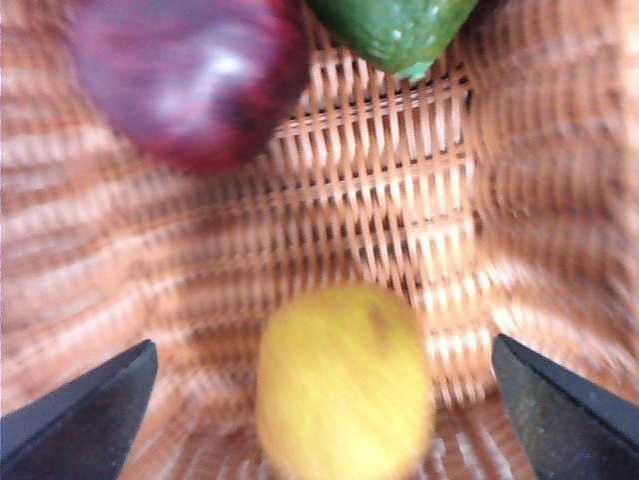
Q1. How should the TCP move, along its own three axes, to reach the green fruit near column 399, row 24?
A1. Right: 1.7 centimeters / up: 8.1 centimeters / forward: 1.8 centimeters.

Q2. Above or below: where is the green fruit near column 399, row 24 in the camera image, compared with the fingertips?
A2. Above.

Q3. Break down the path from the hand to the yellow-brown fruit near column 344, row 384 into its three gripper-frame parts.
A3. Right: 0.4 centimeters / down: 1.4 centimeters / forward: 0.3 centimeters.

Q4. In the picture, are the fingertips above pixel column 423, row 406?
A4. Yes.

